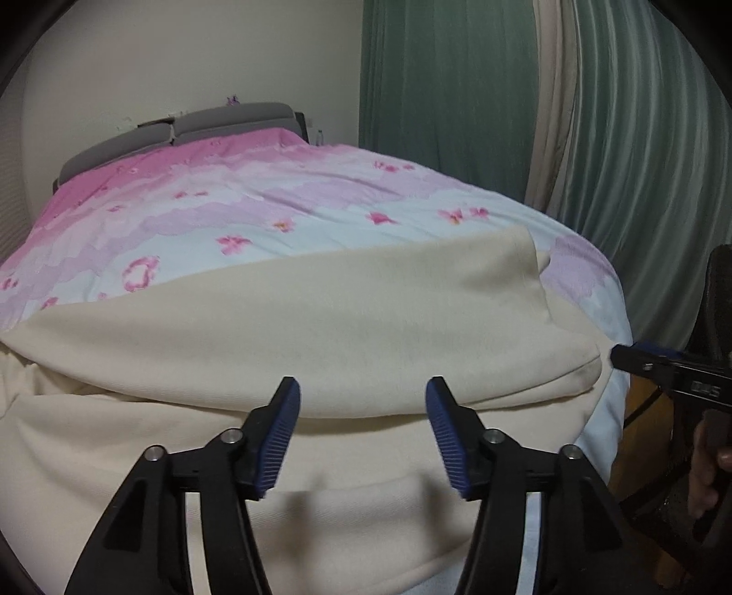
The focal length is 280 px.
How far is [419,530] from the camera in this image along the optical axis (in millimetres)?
121

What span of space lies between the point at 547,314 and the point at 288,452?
0.314m

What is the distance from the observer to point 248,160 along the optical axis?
2.657 feet

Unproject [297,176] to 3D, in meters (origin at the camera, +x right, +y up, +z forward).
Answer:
(-0.156, 0.323, 0.611)

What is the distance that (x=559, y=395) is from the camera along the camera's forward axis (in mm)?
206

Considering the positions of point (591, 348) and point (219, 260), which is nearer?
point (591, 348)

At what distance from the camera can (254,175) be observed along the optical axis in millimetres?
629

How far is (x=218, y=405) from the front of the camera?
0.586 feet

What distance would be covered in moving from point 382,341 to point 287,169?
643 millimetres

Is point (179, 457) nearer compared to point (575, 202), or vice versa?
point (179, 457)

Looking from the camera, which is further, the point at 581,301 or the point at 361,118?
the point at 361,118

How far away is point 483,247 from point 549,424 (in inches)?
8.17

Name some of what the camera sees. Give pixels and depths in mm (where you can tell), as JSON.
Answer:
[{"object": "cream pants", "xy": [320, 315]}, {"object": "floral bedspread", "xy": [256, 206], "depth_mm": 480}]

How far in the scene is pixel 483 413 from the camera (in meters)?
0.203

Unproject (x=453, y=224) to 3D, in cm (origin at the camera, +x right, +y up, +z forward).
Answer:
(16.1, 15.4, 46.3)

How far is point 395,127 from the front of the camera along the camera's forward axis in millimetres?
1733

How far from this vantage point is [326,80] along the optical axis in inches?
67.99

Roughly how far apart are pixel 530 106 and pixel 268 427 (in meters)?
1.649
